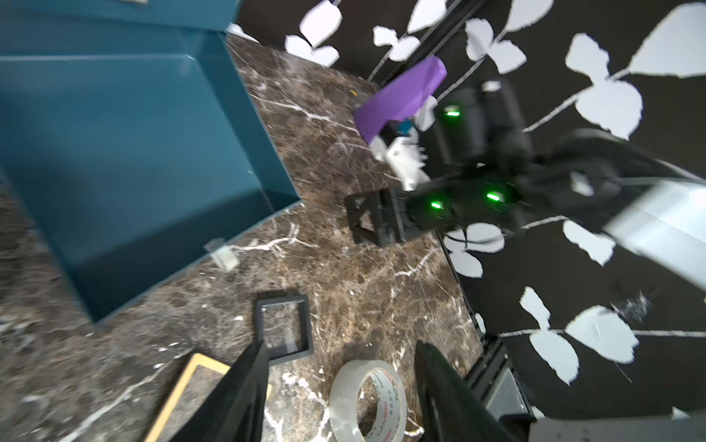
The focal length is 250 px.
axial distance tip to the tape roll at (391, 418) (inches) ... 4.7
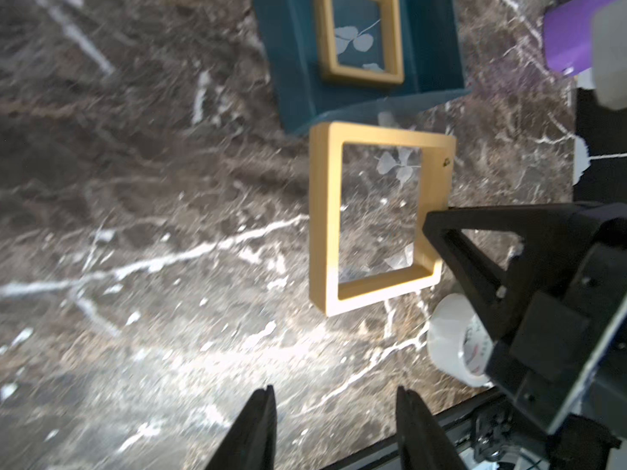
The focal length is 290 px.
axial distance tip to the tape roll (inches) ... 7.3
